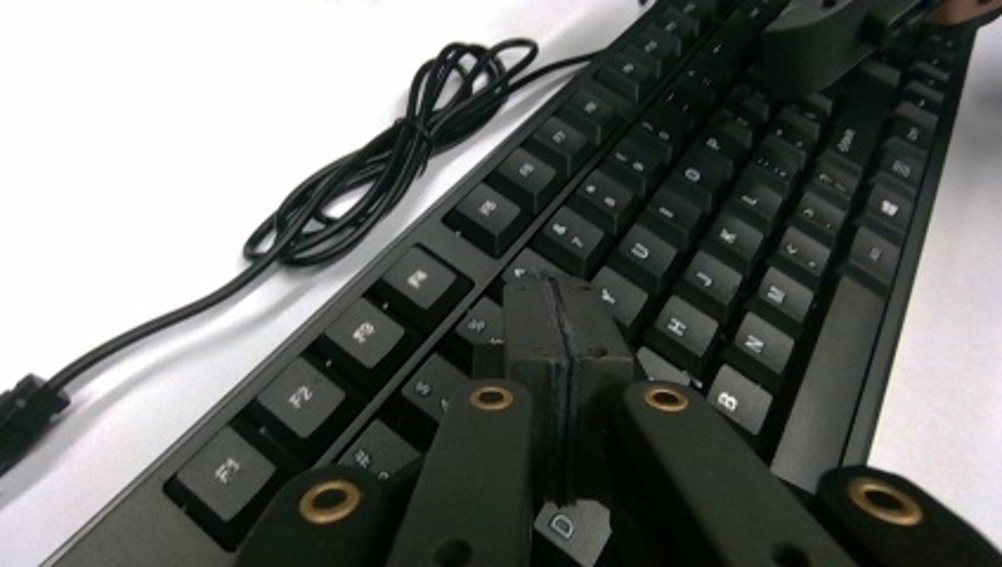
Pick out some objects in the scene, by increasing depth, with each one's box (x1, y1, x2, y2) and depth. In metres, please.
1. black keyboard: [52, 0, 974, 565]; 0.151 m
2. coiled black cable: [40, 38, 593, 395]; 0.187 m

